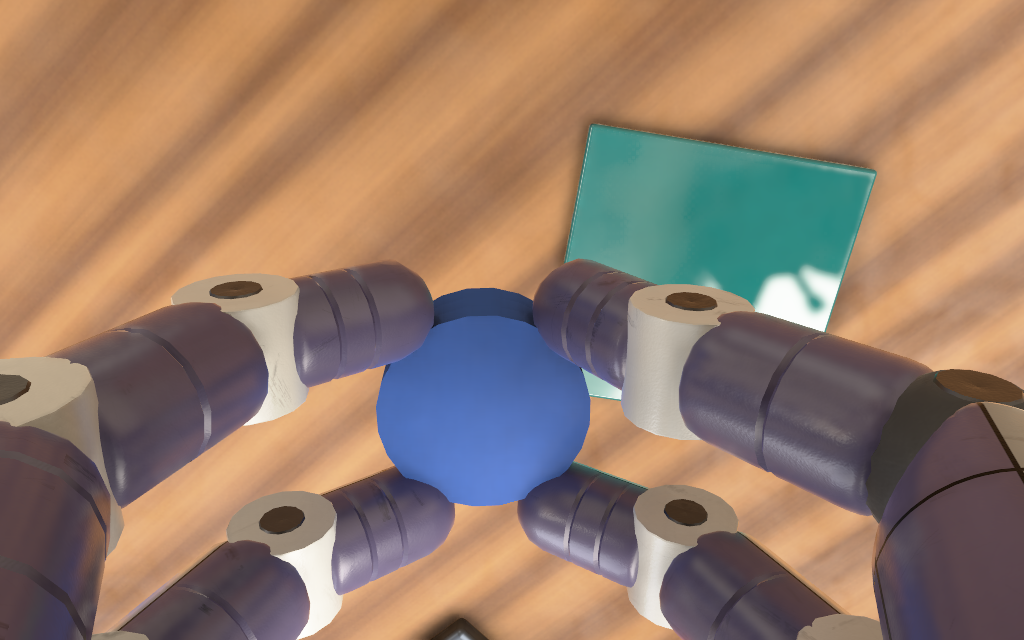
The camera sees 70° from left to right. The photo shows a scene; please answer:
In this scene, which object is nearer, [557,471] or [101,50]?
[557,471]

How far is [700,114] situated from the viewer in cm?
32.1

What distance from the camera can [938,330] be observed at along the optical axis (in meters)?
0.35

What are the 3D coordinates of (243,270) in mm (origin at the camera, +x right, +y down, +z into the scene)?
(-129, -24, 349)

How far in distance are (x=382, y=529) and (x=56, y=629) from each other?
11.0 centimetres

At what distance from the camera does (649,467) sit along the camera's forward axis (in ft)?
1.25

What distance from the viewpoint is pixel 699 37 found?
31.0 centimetres

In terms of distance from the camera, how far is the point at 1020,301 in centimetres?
34.6

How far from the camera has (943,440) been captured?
0.327ft

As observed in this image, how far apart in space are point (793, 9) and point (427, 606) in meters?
0.35

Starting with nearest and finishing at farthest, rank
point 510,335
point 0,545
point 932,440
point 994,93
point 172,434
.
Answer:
point 0,545 → point 932,440 → point 172,434 → point 510,335 → point 994,93

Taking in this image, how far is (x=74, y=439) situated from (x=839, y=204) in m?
0.31

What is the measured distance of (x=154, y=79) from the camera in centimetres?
32.1

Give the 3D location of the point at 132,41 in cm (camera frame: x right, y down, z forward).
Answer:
(-16.5, -12.1, 31.5)

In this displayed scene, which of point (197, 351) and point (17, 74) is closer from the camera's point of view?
point (197, 351)

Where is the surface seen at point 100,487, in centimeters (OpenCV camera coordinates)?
(-5.9, 2.4, 10.3)

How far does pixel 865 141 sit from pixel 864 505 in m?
0.25

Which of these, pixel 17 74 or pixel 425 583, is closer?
pixel 17 74

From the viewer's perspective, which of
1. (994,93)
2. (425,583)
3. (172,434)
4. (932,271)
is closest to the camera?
(172,434)

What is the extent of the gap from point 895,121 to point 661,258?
0.12 m

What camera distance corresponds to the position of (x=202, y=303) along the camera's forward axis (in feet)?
0.47

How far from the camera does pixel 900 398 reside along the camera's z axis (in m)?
0.12
